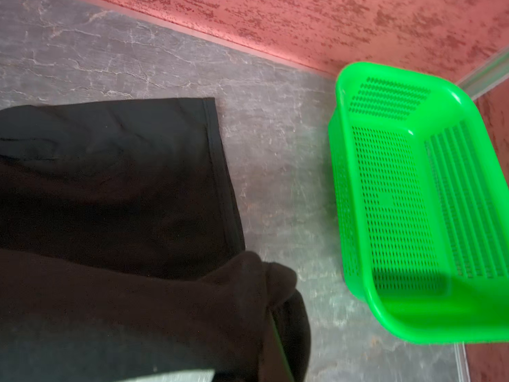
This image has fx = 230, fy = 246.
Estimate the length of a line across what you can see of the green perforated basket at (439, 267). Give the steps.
Real size: about 37.8 cm
Edges: (421, 73), (449, 342)
Size in the image = sqrt((449 - 421)^2 + (342 - 73)^2) = 270 px
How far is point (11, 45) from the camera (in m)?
0.37
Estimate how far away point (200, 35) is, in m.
0.45
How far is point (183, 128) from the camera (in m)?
0.38
